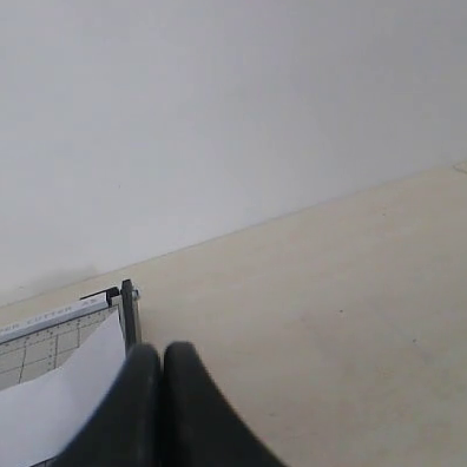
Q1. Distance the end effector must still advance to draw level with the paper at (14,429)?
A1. about 0.251 metres

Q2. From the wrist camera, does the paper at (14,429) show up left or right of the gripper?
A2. left

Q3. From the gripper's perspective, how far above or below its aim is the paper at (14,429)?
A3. down 0.211 metres

